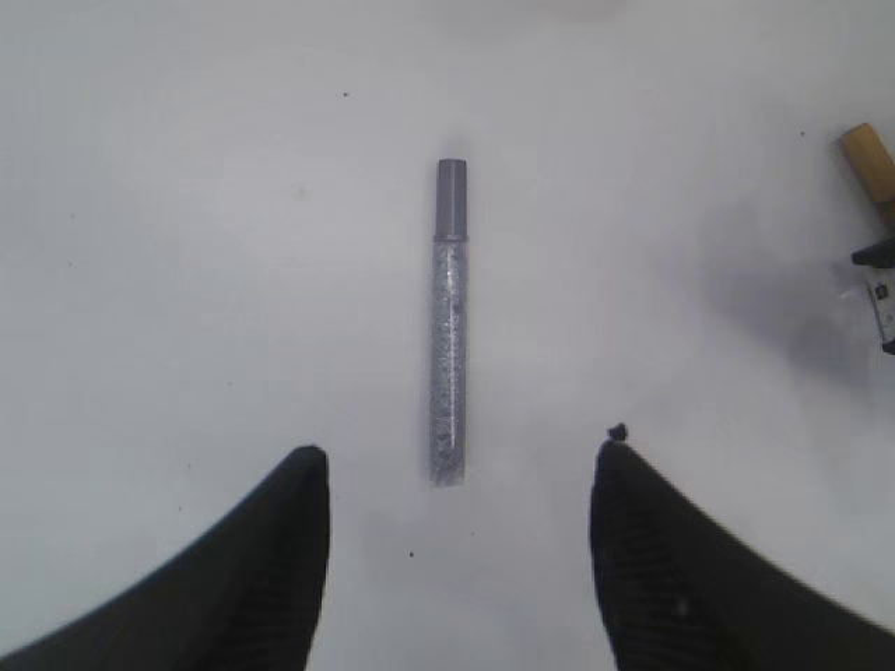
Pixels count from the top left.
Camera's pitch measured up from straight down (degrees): 6
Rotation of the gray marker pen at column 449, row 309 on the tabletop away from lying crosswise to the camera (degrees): 90
